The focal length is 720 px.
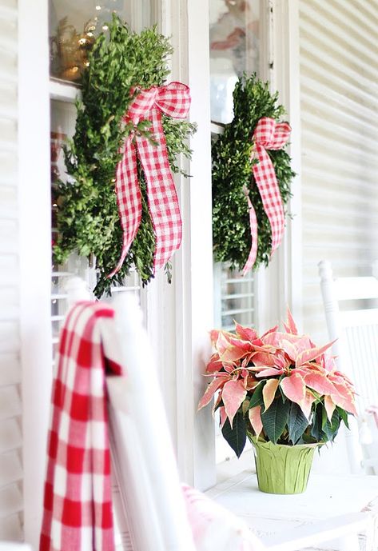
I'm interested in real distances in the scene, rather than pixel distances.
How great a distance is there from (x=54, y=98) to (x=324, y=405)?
0.87 metres

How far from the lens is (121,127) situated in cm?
137

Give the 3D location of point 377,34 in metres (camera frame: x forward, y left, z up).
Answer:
(2.96, -0.78, 0.99)

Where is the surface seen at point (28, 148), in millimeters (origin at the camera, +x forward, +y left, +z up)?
(1218, 273, 216)

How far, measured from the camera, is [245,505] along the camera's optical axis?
1.58 metres

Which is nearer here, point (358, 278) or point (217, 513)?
point (217, 513)

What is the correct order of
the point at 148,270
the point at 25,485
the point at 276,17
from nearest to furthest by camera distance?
the point at 25,485
the point at 148,270
the point at 276,17

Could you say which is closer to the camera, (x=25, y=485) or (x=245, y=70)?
(x=25, y=485)

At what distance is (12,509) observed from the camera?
117 cm

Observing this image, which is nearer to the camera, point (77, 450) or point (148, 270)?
point (77, 450)

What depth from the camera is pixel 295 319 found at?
2.23 metres

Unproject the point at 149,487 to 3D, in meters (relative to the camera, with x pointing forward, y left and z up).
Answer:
(0.81, 0.05, -0.24)

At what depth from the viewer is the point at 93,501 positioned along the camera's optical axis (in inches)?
34.3

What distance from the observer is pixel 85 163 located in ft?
4.34

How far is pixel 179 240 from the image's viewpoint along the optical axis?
4.92ft

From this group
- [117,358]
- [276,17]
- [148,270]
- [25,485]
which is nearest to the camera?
[117,358]

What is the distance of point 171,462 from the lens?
2.66 ft

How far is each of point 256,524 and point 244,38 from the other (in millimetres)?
1355

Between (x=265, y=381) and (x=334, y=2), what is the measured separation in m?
1.59

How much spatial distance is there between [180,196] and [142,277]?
287 millimetres

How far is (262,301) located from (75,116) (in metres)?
0.96

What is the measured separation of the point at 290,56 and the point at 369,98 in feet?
2.65

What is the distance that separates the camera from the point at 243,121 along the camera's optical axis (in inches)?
74.1
